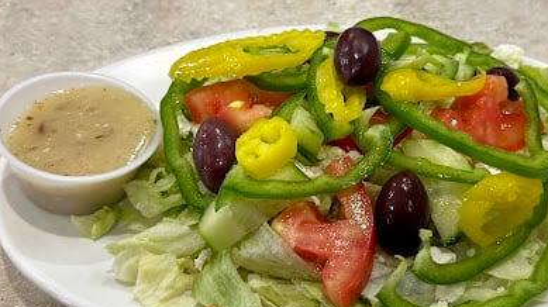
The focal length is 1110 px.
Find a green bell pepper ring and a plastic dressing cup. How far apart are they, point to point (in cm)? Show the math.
Green bell pepper ring: at (492, 154), depth ≈ 42.5 cm
Plastic dressing cup: at (52, 182), depth ≈ 43.5 cm
Difference across the image ≈ 17.2 cm
Depth difference = 43.5 - 42.5 = 1.0 cm
Total distance = √(difference across the image² + depth difference²) = √(17.2² + 1.0²) = 17.2 cm
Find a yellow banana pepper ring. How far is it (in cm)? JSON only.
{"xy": [248, 55], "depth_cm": 45.9}
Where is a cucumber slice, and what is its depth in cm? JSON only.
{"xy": [241, 214], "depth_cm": 41.9}
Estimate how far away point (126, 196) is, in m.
0.459
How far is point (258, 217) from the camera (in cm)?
42.3
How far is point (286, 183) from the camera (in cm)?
41.4
